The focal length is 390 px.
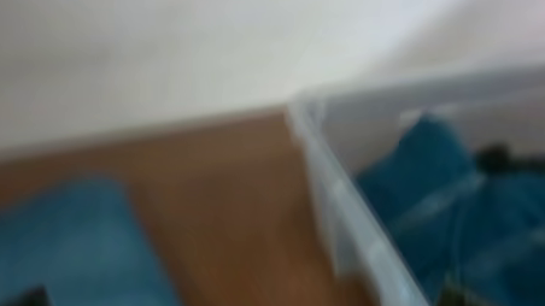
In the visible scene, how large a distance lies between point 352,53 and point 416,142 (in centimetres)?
33.6

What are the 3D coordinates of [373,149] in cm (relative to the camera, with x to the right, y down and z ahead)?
(9.2, -0.2, 36.7)

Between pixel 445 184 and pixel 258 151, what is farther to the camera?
pixel 258 151

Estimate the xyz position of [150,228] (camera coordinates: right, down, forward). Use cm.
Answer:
(-13.2, 8.1, 41.2)

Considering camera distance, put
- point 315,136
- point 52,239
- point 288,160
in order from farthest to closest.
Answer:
point 288,160 → point 52,239 → point 315,136

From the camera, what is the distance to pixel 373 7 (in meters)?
0.595

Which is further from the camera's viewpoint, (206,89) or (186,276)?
(206,89)

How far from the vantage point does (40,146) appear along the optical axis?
2.003 ft

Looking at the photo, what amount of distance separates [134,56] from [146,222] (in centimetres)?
27.7

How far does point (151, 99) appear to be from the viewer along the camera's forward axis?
0.611 m

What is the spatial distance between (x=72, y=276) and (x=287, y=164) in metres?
0.278

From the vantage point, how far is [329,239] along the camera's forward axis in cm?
34.2

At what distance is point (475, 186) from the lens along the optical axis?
0.287 metres

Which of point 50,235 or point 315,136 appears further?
point 50,235

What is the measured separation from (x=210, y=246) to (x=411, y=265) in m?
0.192

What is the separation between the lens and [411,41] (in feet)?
2.067

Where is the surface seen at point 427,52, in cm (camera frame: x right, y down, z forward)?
(24.5, -16.0, 64.4)

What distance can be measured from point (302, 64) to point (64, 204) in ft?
1.318

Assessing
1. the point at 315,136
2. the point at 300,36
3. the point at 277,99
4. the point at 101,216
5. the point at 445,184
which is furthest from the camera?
the point at 277,99

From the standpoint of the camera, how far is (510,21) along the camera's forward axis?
639 millimetres

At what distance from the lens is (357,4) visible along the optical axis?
0.588m

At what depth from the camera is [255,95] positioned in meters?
0.634

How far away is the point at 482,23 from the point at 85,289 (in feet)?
2.163
